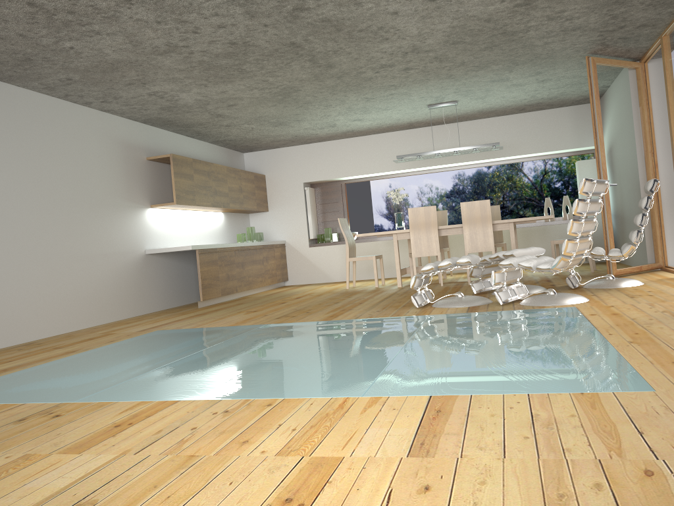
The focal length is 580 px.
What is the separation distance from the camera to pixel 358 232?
10.5 meters

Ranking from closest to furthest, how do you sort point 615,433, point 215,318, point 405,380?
point 615,433, point 405,380, point 215,318

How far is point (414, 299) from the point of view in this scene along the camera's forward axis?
5205 mm

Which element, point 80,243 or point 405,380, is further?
point 80,243

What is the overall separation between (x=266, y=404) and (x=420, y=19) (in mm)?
3637

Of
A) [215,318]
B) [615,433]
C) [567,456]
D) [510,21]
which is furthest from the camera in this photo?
[215,318]

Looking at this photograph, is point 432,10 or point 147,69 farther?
point 147,69

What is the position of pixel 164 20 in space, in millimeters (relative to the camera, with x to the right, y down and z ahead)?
(-1300, -1626, 4408)

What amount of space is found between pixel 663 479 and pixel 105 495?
146 centimetres

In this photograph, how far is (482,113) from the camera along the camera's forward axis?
29.6 feet

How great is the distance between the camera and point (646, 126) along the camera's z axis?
22.1 feet

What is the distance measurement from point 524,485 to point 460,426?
490 millimetres

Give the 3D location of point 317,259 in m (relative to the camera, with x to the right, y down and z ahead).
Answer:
(-0.34, 0.43, 10.23)

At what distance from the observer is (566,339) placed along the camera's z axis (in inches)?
127

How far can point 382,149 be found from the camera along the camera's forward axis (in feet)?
32.5

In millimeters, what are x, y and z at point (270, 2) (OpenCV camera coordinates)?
(-485, -1704, 4281)

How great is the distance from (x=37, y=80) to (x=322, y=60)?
8.90 ft

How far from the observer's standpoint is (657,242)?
6.71 meters

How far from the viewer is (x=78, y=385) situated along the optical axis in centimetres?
322

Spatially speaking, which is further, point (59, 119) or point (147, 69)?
point (59, 119)

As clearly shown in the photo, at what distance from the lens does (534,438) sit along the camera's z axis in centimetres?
177

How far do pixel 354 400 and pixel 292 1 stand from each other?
121 inches

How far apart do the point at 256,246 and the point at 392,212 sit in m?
2.58
